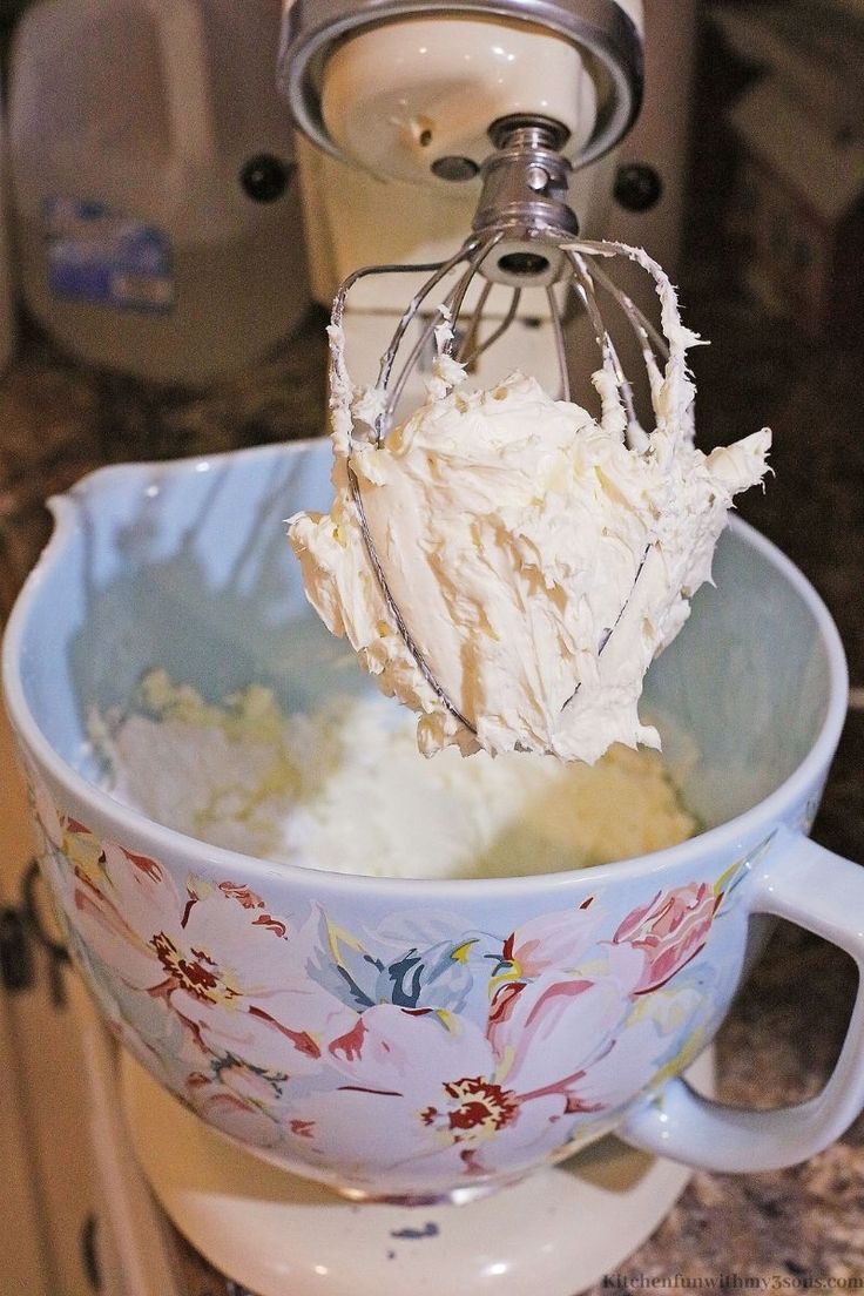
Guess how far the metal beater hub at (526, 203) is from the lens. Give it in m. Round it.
0.50 m or so.
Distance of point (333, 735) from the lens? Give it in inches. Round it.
27 in from the camera.
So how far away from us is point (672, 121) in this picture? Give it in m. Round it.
The depth is 0.73 m.
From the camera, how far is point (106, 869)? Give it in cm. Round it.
About 47 cm from the camera.
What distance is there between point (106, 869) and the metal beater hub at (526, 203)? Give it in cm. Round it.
21 cm
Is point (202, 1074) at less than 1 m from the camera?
Yep.
